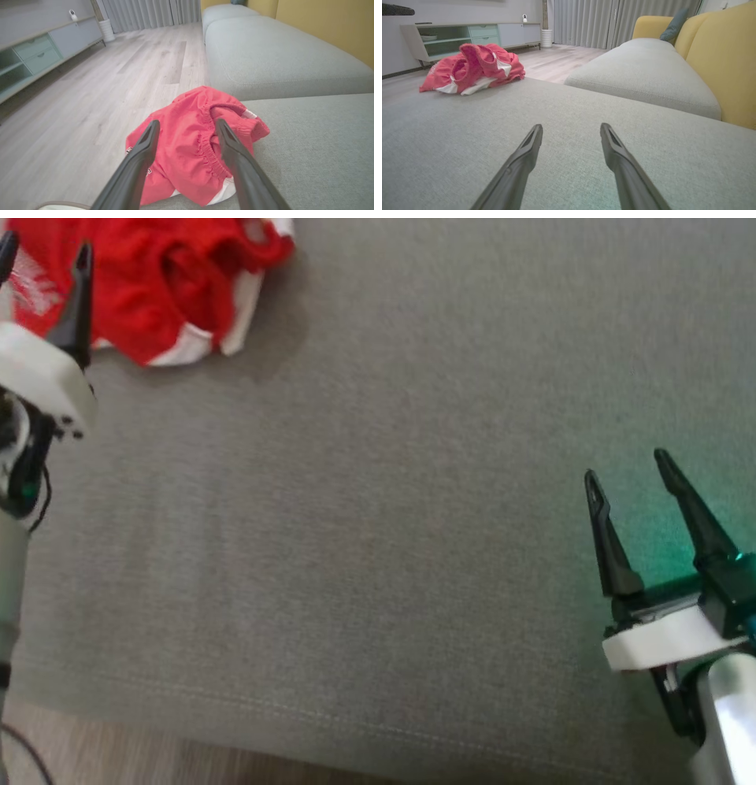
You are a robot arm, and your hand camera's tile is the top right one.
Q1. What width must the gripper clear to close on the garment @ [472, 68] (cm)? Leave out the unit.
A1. 9.8

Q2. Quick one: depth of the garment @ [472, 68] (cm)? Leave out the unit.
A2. 31.1

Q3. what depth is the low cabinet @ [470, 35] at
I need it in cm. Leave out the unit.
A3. 181.0

